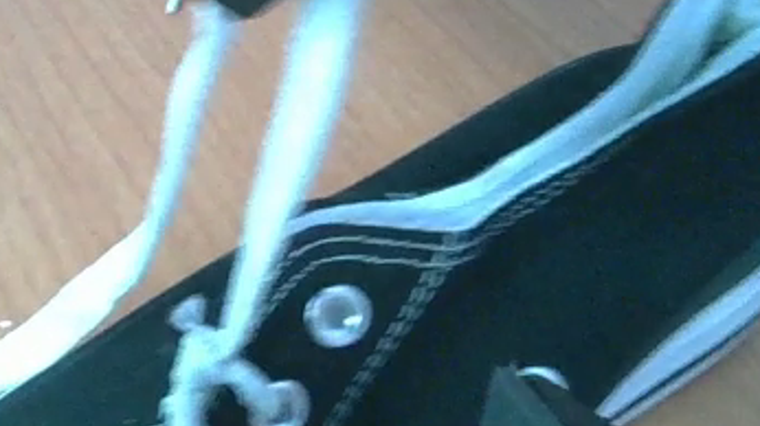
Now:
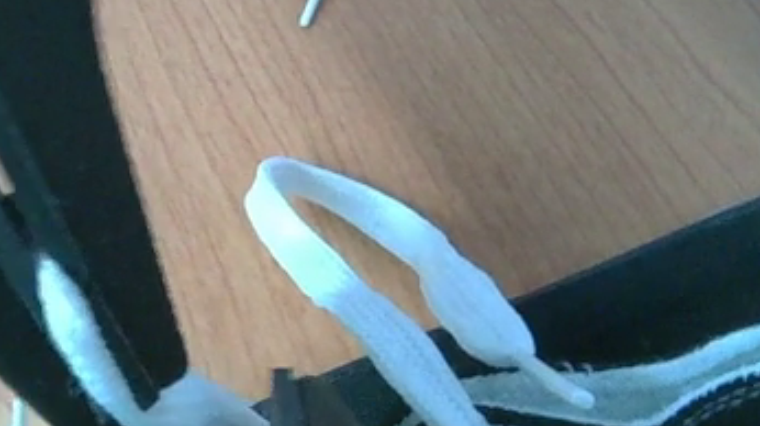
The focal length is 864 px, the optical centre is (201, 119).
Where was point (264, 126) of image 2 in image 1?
[143, 98]
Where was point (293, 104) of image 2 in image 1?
[166, 76]
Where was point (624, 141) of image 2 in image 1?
[447, 68]
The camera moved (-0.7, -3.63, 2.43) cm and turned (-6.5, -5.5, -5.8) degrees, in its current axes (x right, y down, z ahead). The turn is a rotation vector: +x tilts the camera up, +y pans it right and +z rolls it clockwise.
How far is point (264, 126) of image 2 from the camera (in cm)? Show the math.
In image 1: (143, 98)
Lens distortion: small
With the camera's turn undone = (143, 98) rotated by (6.5, 5.5, 5.8) degrees = (233, -2)
Parallax in y = -2 - 126 = -128 px
Pixels from centre = -2 - 119 = -121 px
Depth = (focal length × move down - pixels from centre × move ahead) / parallax = (864 × (-3.63) - (-121) × 2.43) / (-128) = (-3136.32 - (-294.03)) / (-128) = -2842.29 / (-128) = 22.2 cm
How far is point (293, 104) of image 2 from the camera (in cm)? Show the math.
In image 1: (166, 76)
Lens distortion: small
With the camera's turn undone = (166, 76) rotated by (6.5, 5.5, 5.8) degrees = (259, -22)
Parallax in y = -22 - 104 = -126 px
Pixels from centre = -22 - 119 = -141 px
Depth = (focal length × move down - pixels from centre × move ahead) / parallax = (864 × (-3.63) - (-141) × 2.43) / (-126) = (-3136.32 - (-342.63)) / (-126) = -2793.69 / (-126) = 22.2 cm
